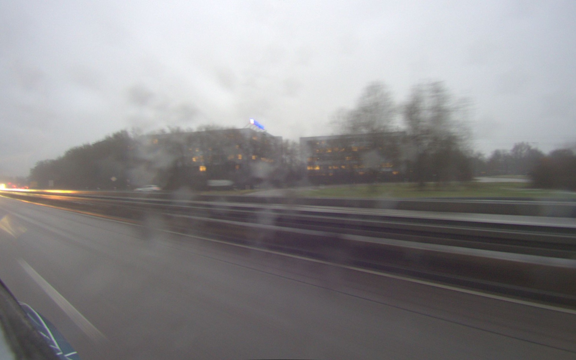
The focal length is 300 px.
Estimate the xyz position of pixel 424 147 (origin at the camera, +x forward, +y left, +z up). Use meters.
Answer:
(33.40, -15.71, 3.39)

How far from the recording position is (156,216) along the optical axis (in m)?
14.0

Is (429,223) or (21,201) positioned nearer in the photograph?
(429,223)

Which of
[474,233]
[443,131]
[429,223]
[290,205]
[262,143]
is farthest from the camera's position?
[262,143]

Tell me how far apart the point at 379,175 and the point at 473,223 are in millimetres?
70377

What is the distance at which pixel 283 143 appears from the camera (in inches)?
3089

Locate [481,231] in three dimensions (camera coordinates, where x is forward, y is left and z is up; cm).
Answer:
(470, -310, -79)

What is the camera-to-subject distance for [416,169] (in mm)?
41989

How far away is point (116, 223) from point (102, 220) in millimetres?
1584

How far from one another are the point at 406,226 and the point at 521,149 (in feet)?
289

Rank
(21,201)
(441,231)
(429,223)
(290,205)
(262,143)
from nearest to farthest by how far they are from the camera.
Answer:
(441,231) < (429,223) < (290,205) < (21,201) < (262,143)

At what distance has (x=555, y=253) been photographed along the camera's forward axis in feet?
13.4

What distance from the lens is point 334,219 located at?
6542mm

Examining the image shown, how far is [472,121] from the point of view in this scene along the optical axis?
112 feet

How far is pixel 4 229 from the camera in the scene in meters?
10.7

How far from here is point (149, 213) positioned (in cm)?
1455

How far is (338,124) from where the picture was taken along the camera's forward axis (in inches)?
1812

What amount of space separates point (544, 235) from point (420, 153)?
3255cm

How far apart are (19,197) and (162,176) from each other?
27.1 metres

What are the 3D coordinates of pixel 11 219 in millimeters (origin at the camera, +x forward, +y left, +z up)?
(14364, 13067, -1894)

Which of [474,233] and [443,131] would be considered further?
[443,131]

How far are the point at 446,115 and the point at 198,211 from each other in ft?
102

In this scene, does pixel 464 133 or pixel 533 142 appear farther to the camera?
pixel 533 142
